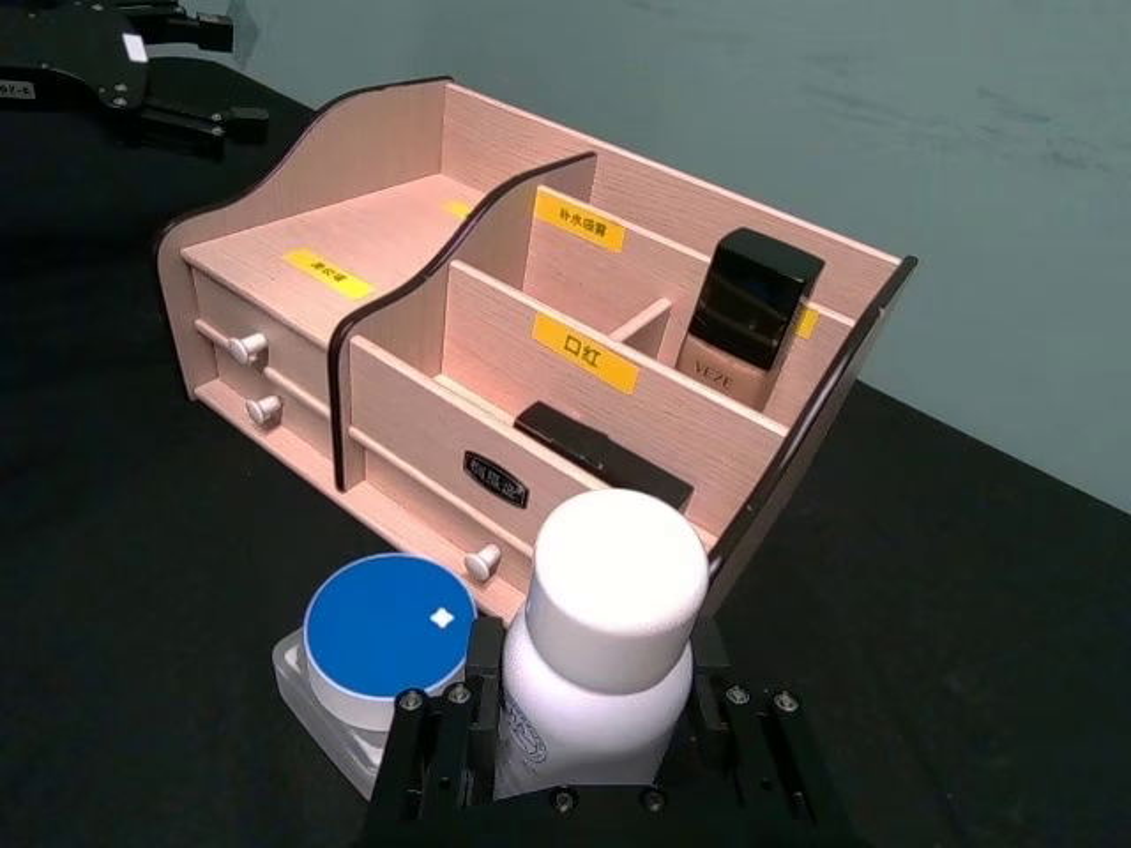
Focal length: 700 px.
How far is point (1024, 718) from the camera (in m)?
0.290
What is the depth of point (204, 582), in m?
0.277
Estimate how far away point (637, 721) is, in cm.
13.4
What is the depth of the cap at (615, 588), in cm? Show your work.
True span ≈ 3.8 cm
Edge pixels: (590, 688), (639, 493)
Span in the image = sqrt((639 - 590)^2 + (688 - 493)^2) = 201 px
Distance = focal length * true span / span in the image = 700 * 3.8 / 201 = 13.2 cm
